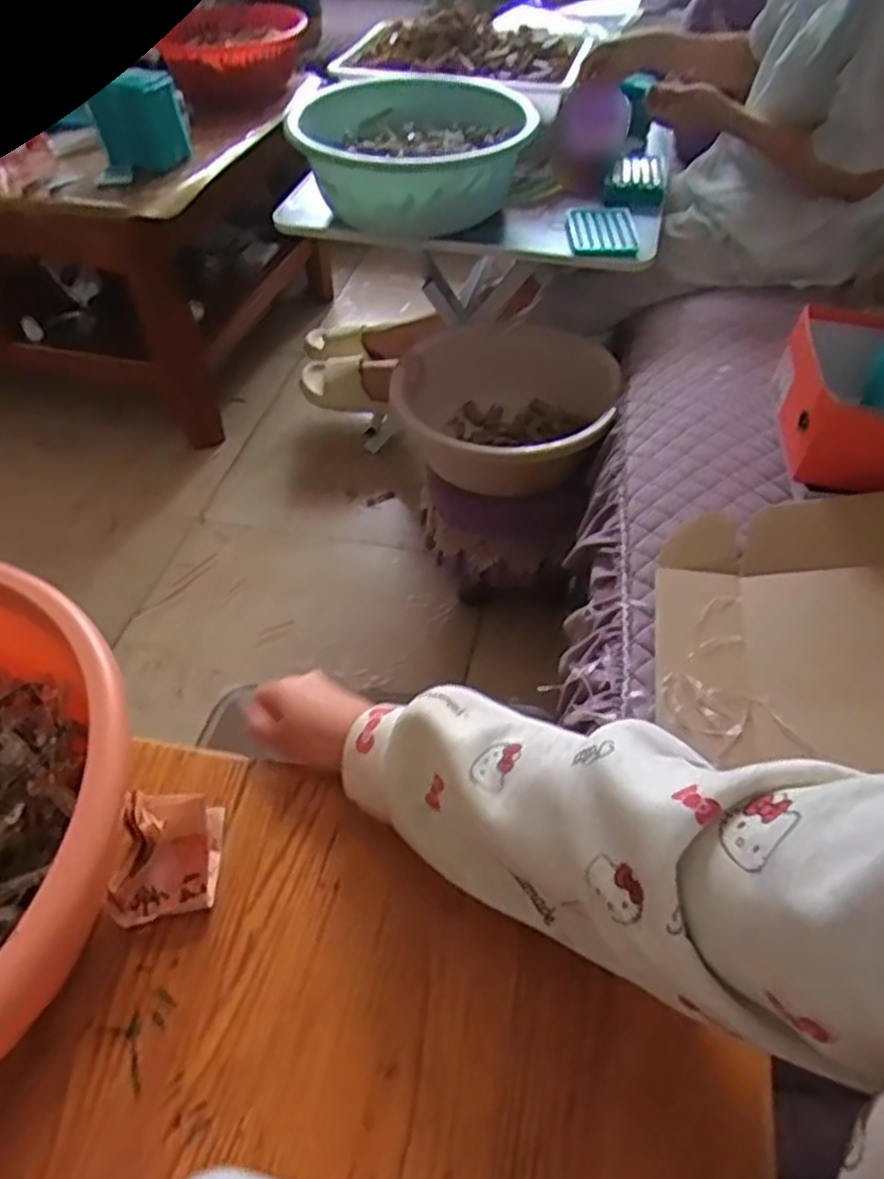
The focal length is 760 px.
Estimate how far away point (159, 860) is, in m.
0.47
